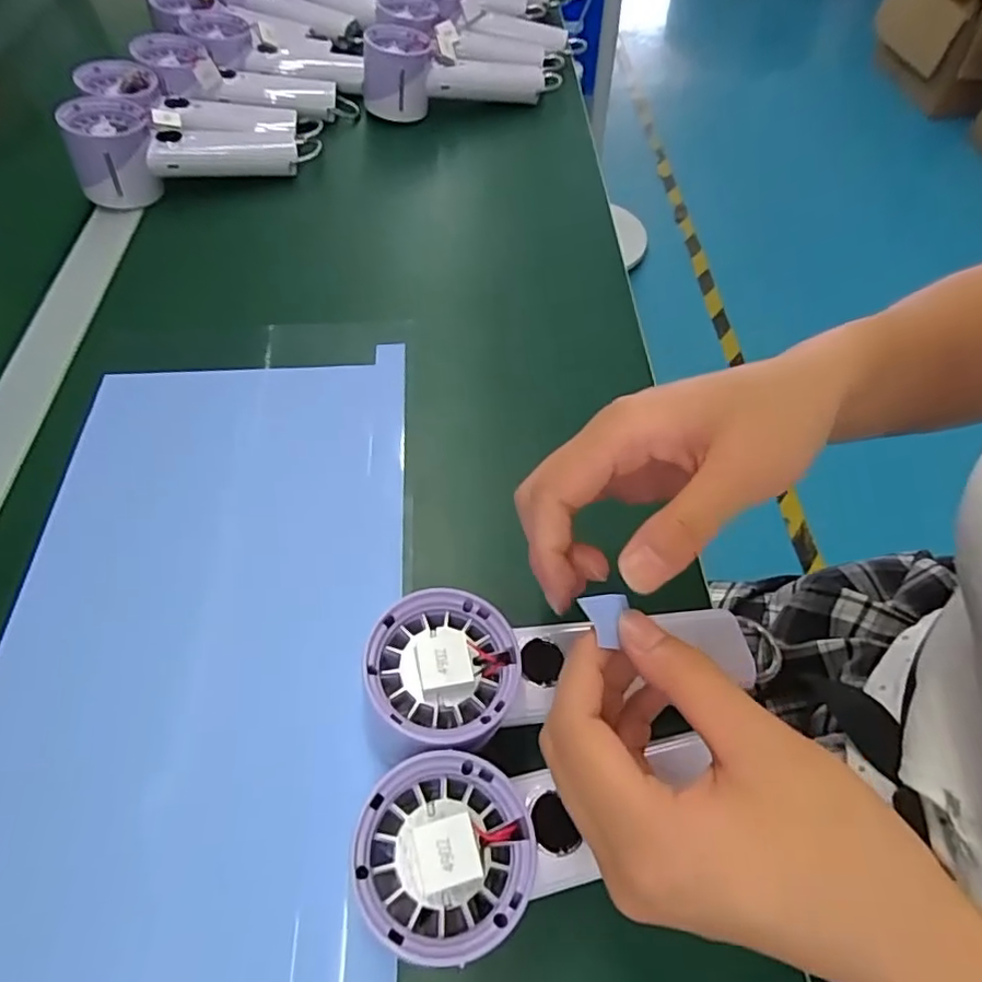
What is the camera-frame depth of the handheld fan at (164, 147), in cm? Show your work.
Opposite edges: (59, 132), (321, 147)
True span across the line of sight ~ 22.0 cm
Span in pixels = sqrt((321 - 59)**2 + (147 - 132)**2) = 262 px
Focal length ~ 630 px
Depth = focal length * true span / span in pixels = 630 * 22.0 / 262 = 52.9 cm
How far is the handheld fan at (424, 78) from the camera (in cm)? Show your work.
Opposite edges: (364, 31), (550, 88)
True span across the line of sight ~ 19.4 cm
Span in pixels = sqrt((550 - 364)**2 + (88 - 31)**2) = 195 px
Depth = focal length * true span / span in pixels = 630 * 19.4 / 195 = 62.7 cm
